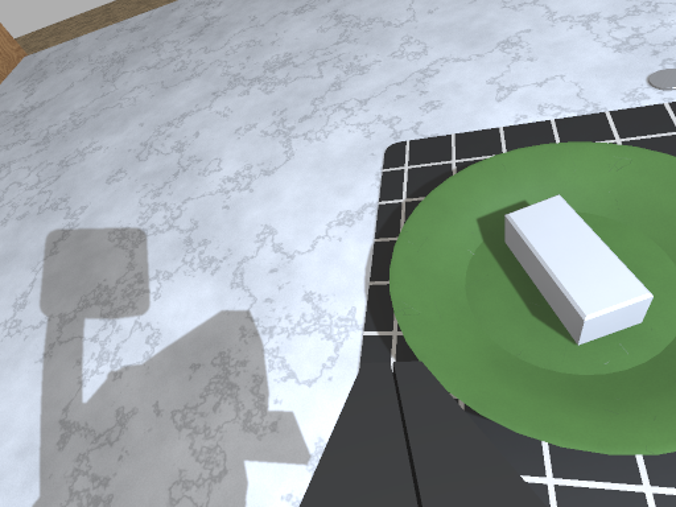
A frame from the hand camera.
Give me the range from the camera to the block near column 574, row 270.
0.200 metres.

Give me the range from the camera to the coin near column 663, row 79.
0.300 metres.

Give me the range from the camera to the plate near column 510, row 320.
0.221 metres.

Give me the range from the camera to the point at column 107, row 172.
0.449 metres.

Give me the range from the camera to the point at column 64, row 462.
0.249 metres.

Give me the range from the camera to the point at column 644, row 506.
0.164 metres.

